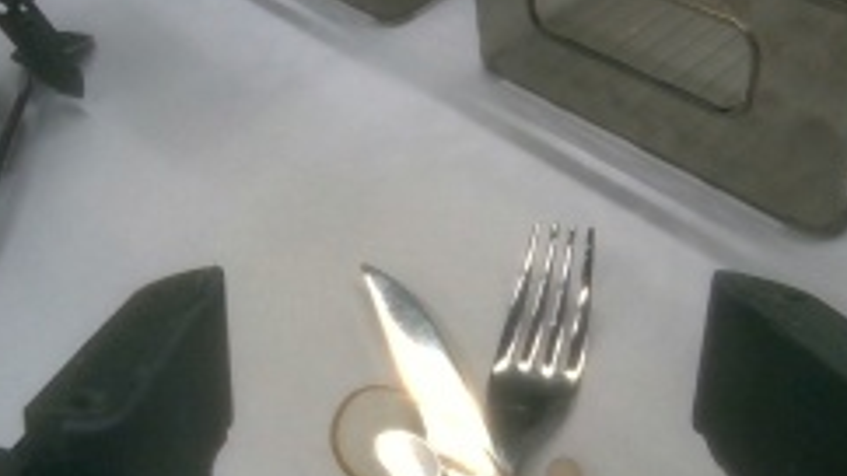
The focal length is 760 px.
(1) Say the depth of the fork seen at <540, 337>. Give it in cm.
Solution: Approximately 21.9 centimetres.
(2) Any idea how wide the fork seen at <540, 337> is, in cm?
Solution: Approximately 2.3 centimetres.
